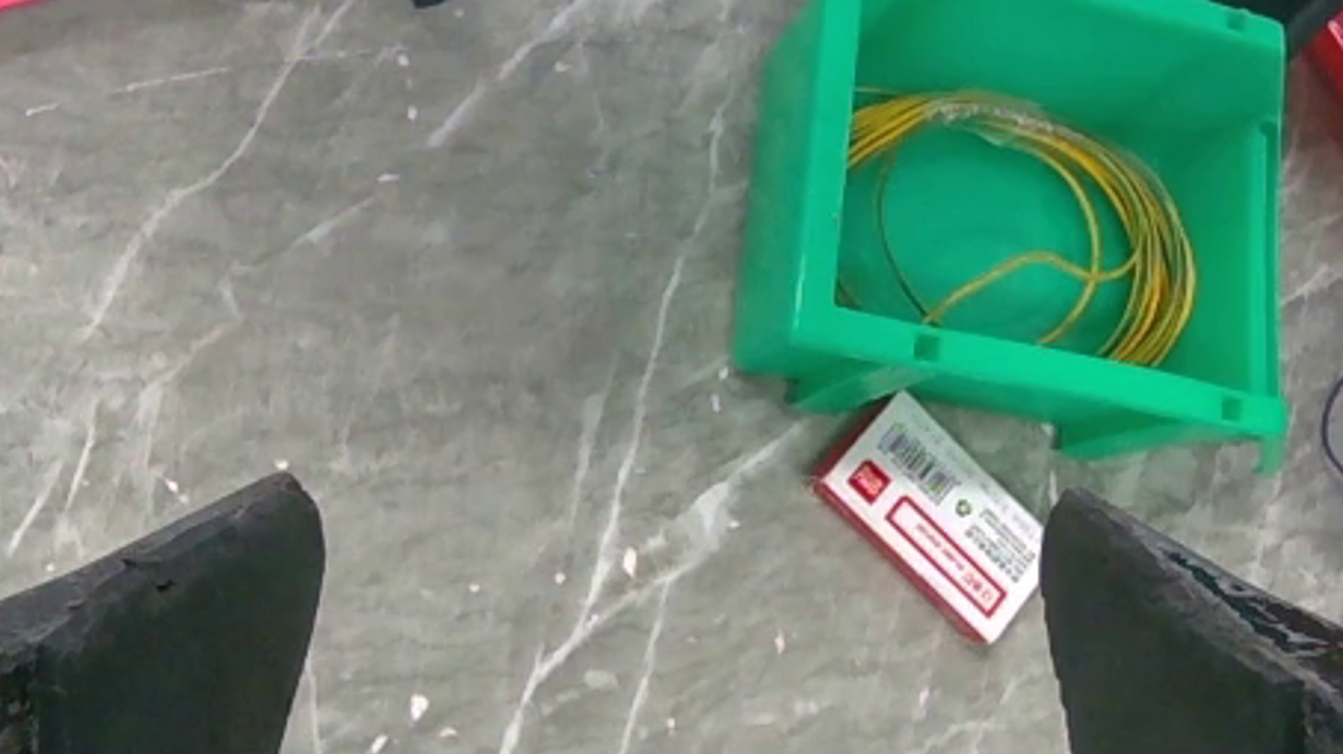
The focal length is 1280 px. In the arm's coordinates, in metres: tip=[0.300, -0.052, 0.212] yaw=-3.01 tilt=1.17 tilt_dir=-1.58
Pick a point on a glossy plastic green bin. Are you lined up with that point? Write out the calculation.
Glossy plastic green bin: at (945, 16)
Spot straight below the gripper: (462, 607)
Offset right in the image ~ 0.118 m
Offset up in the image ~ 0.164 m
Image right, in the arm's axes = (cos(yaw), sin(yaw)) = (cos(-3.01), sin(-3.01)) = (-0.991, -0.131)
Image up, in the arm's axes = (-sin(yaw), cos(yaw)) = (0.131, -0.991)
Move = offset right * image right + offset up * image up = 0.118 * (-0.991, -0.131) + 0.164 * (0.131, -0.991) = (-0.095, -0.178) m
Goal = tip + move = (0.300, -0.052) + (-0.095, -0.178) = (0.205, -0.230) m
Length of the move = sqrt((-0.095)**2 + (-0.178)**2) = 0.202 m
Lined up (within 0.02 m)? 0.202 >= 0.02, so no
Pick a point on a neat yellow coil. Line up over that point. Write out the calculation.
Neat yellow coil: at (1004, 122)
Spot straight below the gripper: (462, 607)
Offset right in the image ~ 0.154 m
Offset up in the image ~ 0.151 m
Image right, in the arm's axes = (cos(yaw), sin(yaw)) = (cos(-3.01), sin(-3.01)) = (-0.991, -0.131)
Image up, in the arm's axes = (-sin(yaw), cos(yaw)) = (0.131, -0.991)
Move = offset right * image right + offset up * image up = 0.154 * (-0.991, -0.131) + 0.151 * (0.131, -0.991) = (-0.133, -0.170) m
Goal = tip + move = (0.300, -0.052) + (-0.133, -0.170) = (0.167, -0.222) m
Length of the move = sqrt((-0.133)**2 + (-0.170)**2) = 0.216 m
Lined up to begin with (within 0.02 m)? 0.216 >= 0.02, so no
